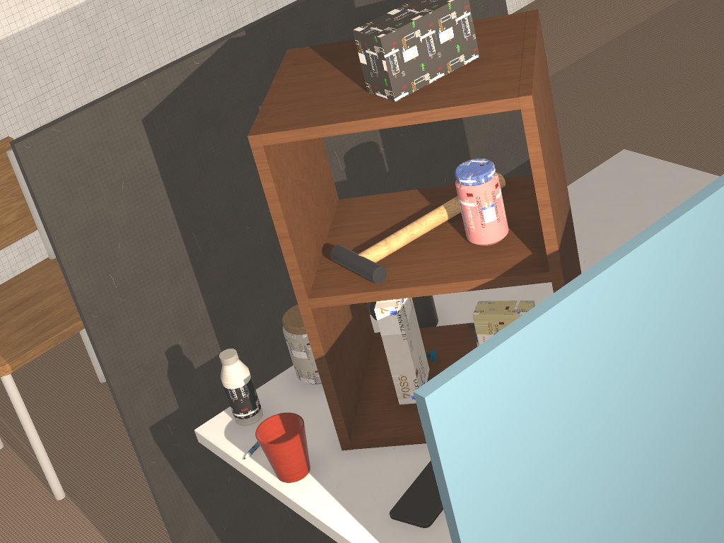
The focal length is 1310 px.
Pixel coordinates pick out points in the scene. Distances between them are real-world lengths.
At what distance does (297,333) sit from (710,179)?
35.68 inches

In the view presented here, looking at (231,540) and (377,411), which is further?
(231,540)

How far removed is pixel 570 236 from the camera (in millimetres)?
2082

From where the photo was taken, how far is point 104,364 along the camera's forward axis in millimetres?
2452

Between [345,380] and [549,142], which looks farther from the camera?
[345,380]

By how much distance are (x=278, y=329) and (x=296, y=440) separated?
0.688 m

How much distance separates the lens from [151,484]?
2.603m

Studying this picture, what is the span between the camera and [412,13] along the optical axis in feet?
5.906

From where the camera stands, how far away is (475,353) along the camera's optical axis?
5.043 ft

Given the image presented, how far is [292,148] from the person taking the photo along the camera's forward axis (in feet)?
6.435

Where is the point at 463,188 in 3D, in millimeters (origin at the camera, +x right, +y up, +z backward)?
(149, 122, -1920)

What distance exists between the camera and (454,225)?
203.8 centimetres

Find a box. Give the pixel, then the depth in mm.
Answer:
[403, 346], 2078 mm

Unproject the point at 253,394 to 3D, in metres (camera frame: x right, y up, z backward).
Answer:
(-0.182, -0.206, -2.202)

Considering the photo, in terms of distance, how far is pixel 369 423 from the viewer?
6.961ft

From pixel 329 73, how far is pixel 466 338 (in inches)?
22.34

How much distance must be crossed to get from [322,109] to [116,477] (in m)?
2.086

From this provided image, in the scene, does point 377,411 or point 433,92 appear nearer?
point 433,92
